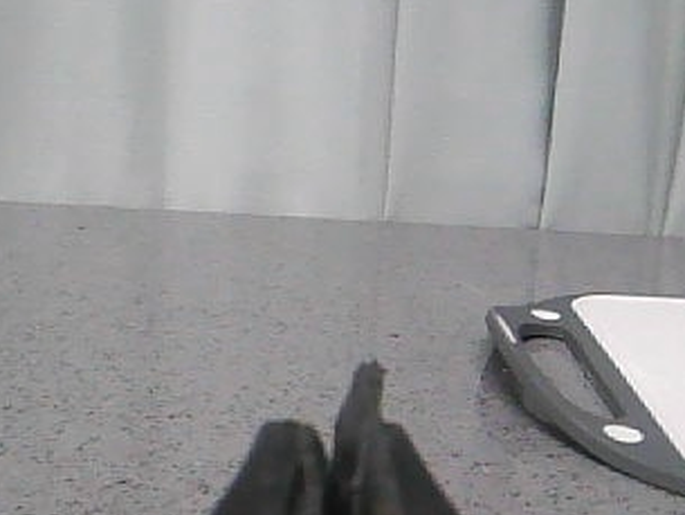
The picture puts point 340,1 at a depth of 76.2 cm.
Given point 517,448 and point 93,187, the farther one from the lens is point 93,187.
Looking through the camera, point 468,190 is about 80.6 cm away.
In this image, the depth of point 403,167 is roughly 79.9 cm.
From the look of it, point 683,136 is 79.9 cm from the camera.
The distance between the camera and point 625,342 comes out to 55.0 cm.
In the real scene, point 625,342 and point 683,136 are separated by 30.0 cm, point to point.
From point 93,187 to point 340,1 it is 22.2 cm.
